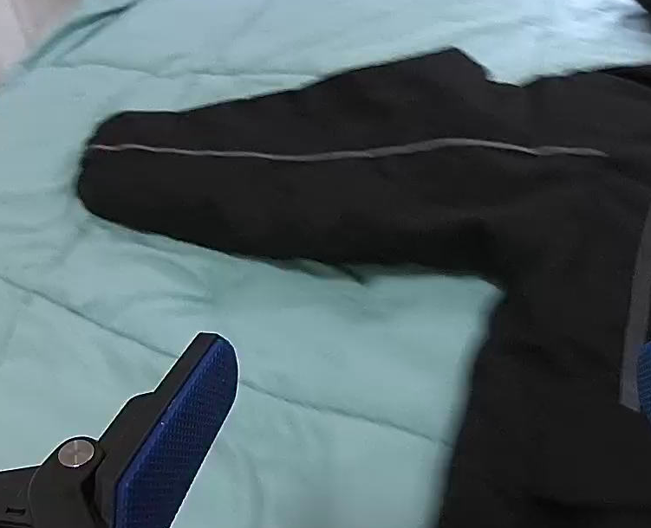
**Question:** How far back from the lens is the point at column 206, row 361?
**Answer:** 4.2 in from the camera.

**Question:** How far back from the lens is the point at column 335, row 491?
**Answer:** 10.2 in from the camera.

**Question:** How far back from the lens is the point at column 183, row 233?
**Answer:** 15.6 in from the camera.

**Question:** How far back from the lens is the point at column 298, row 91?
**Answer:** 17.9 in from the camera.

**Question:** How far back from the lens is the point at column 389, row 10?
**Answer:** 22.3 in from the camera.

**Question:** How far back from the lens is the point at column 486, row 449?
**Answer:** 9.3 in from the camera.

